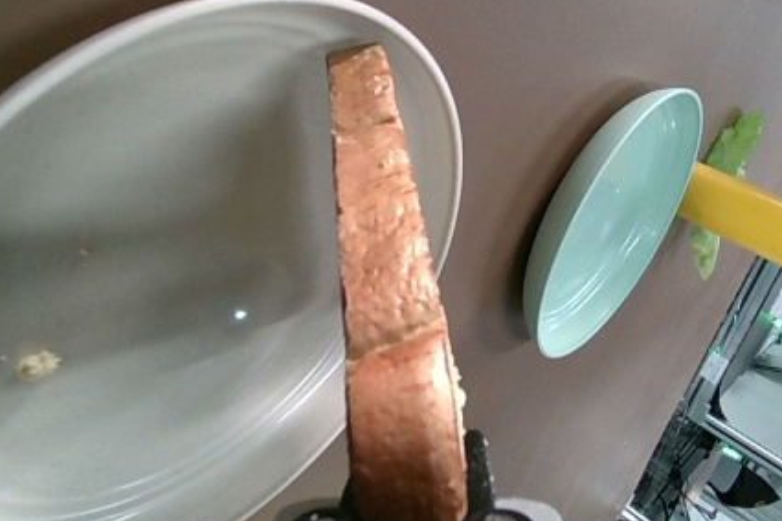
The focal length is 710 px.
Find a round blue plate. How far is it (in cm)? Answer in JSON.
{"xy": [615, 202], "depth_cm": 50.0}
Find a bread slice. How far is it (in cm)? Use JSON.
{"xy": [408, 463], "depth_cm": 11.7}
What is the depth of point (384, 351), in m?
0.124
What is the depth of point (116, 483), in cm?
22.0
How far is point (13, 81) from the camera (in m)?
0.156
